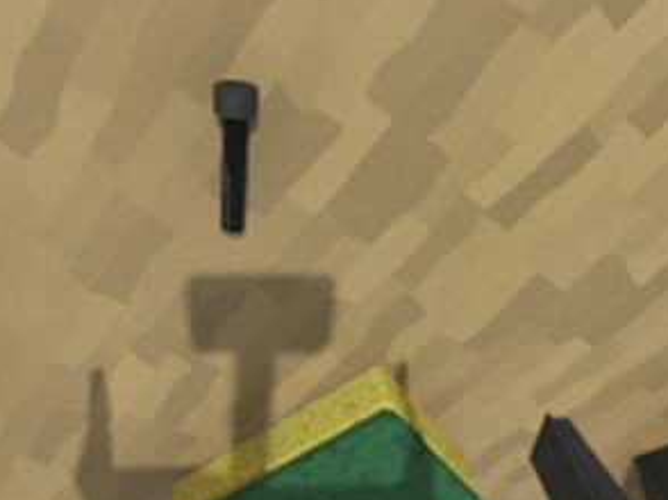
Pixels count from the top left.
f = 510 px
Camera view: the sponge @ column 323, row 492 left or right of the gripper?
Answer:
right
What's the distance from the claw tips to the bolt @ column 235, row 148 (centimeters)?
Answer:
8.5 centimetres
what's the side-to-side gap from the fingers to the point at column 262, row 110
(in centimeters)
Answer:
0.2 centimetres right
Report the distance the sponge @ column 323, row 492 lies ahead of the fingertips along the gripper's heading. (in centimeters)
Answer:
5.9 centimetres
tcp to the point at column 262, row 110 along the approach axis, how far
(in centimeters)
Answer:
9.0 centimetres
